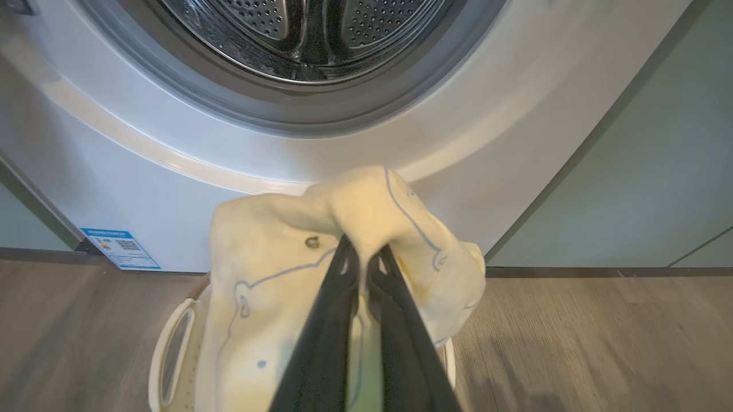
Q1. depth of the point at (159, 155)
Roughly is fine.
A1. around 28 centimeters

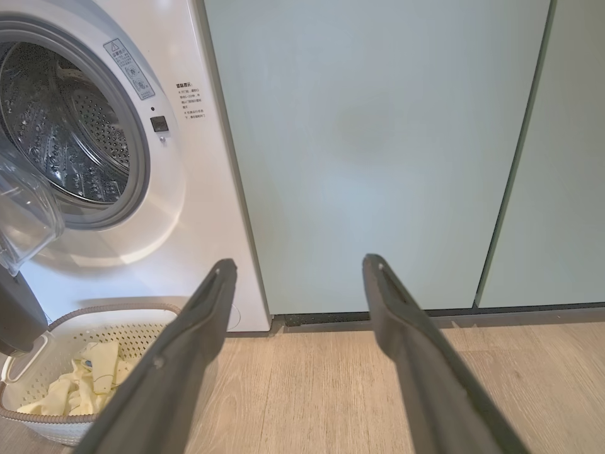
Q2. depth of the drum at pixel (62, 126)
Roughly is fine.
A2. around 51 centimeters

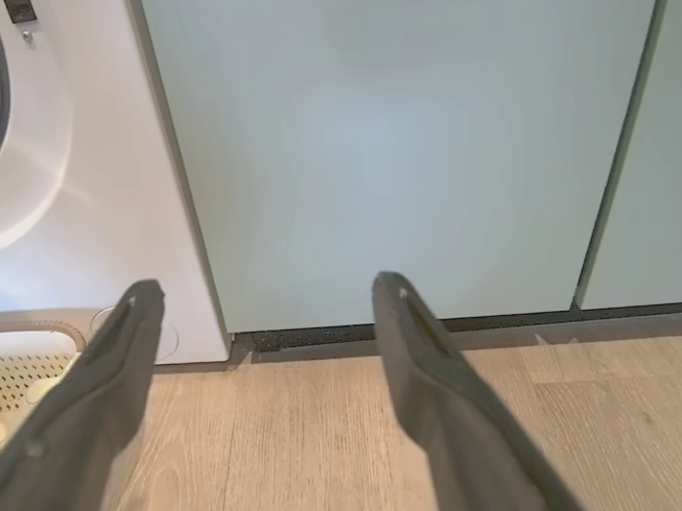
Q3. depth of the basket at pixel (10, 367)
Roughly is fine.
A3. around 60 centimeters

